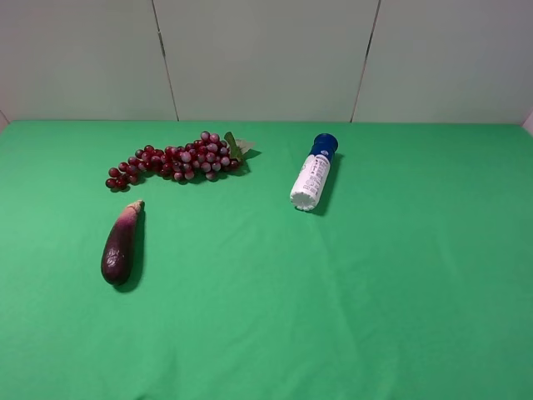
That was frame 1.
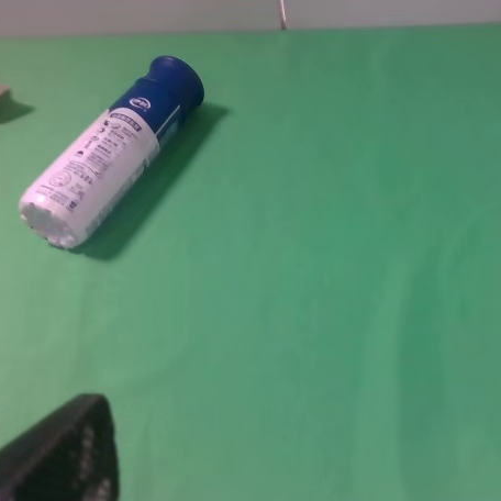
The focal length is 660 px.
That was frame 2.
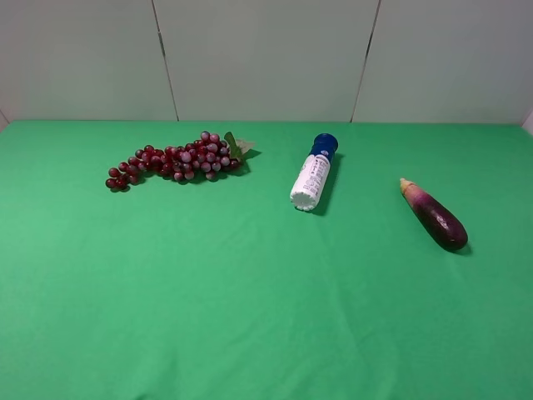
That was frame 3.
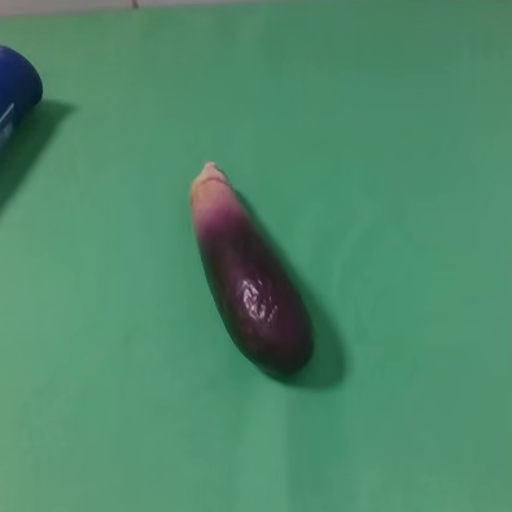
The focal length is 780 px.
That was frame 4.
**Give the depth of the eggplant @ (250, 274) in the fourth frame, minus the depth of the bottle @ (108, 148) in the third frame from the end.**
-6.2cm.

